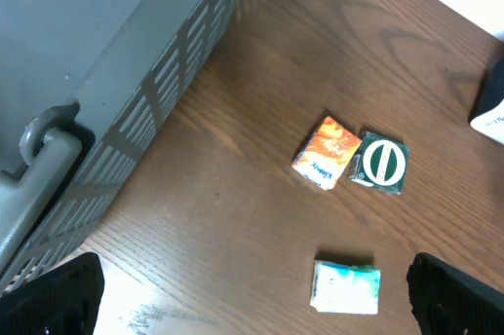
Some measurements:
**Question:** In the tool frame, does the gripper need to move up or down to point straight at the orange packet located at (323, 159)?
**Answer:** down

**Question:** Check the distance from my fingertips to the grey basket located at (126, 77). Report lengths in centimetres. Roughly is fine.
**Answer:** 13cm

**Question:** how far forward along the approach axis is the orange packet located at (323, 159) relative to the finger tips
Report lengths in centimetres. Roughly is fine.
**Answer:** 26cm

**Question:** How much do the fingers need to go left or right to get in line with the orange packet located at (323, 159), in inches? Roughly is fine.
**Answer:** right by 3in

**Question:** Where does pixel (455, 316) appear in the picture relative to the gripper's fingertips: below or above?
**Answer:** below

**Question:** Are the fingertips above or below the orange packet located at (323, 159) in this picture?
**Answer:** below

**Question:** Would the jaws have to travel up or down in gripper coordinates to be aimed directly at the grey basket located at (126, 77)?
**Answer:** up

